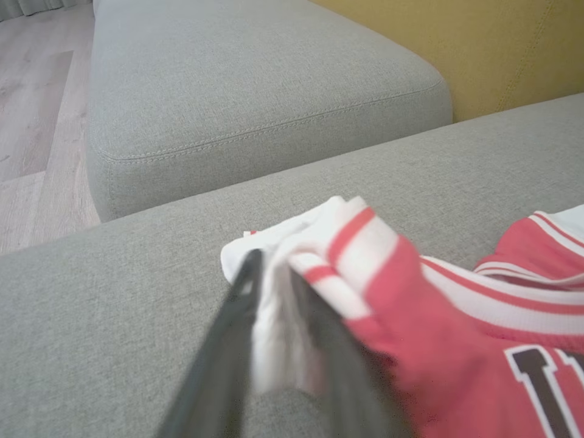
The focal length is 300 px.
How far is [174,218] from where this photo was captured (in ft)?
0.73

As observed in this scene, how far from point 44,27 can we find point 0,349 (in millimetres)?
2888

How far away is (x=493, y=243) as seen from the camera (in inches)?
7.24

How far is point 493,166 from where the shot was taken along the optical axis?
0.796 ft

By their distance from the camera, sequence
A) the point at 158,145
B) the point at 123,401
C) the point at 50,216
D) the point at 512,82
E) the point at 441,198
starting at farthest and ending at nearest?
the point at 50,216 → the point at 512,82 → the point at 158,145 → the point at 441,198 → the point at 123,401

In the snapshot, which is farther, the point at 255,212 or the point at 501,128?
the point at 501,128

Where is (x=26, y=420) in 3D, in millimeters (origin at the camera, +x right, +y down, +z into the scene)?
(-123, 93, 123)

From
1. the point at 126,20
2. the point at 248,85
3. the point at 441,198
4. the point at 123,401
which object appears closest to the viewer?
the point at 123,401

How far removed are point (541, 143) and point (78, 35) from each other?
2505mm

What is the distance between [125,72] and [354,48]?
360mm

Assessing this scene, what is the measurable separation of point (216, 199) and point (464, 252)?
0.18 metres

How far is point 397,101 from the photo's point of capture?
0.44 m

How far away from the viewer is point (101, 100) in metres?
0.42

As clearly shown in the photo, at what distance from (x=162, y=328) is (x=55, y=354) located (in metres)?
0.06

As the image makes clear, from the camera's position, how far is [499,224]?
19.4 centimetres

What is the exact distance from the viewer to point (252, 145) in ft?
1.24

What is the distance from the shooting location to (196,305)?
0.533 ft

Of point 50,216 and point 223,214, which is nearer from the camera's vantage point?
point 223,214

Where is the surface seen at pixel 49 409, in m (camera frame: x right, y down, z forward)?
(-0.113, 0.089, 0.126)

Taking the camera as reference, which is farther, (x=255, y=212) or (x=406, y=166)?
(x=406, y=166)

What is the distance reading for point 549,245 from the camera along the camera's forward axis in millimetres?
166

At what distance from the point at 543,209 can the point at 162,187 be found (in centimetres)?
36.2

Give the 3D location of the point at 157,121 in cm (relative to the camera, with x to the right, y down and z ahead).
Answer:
(-16.5, -11.9, 36.3)
